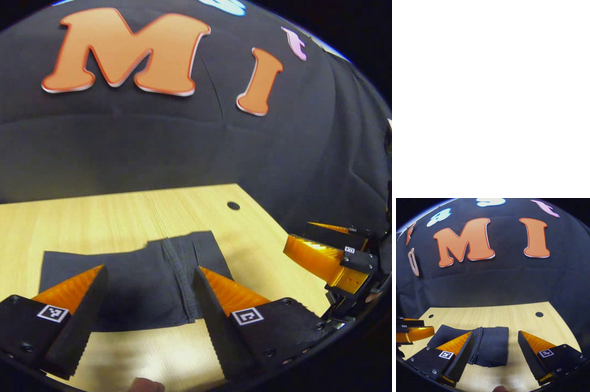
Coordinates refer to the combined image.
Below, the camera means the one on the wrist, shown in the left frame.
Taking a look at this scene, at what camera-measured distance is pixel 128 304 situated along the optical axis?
25.4 centimetres

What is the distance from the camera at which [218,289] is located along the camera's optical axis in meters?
0.115

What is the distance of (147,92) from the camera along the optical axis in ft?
1.116

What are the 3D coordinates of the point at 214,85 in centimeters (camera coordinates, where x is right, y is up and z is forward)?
(7.3, 34.2, 39.0)

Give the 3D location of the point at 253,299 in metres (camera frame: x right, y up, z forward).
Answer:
(0.045, -0.079, 0.096)

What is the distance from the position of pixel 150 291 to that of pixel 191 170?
1.493ft

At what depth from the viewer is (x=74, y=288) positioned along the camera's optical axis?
0.085m

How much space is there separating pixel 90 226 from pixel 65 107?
1.183 ft

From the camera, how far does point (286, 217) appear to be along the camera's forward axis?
0.858 metres

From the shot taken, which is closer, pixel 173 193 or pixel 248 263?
pixel 248 263

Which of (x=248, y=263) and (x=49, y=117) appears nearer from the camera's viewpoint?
(x=49, y=117)

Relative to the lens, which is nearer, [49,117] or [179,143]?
[49,117]

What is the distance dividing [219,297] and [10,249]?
484 mm

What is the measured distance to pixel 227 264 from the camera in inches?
15.36

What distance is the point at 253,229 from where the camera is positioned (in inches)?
22.48

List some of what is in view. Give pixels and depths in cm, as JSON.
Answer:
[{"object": "tabletop", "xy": [132, 218], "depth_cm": 47.1}, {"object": "jeans", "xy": [153, 277], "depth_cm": 32.0}]

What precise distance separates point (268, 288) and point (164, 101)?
0.603 meters

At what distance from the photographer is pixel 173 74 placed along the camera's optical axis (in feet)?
1.073
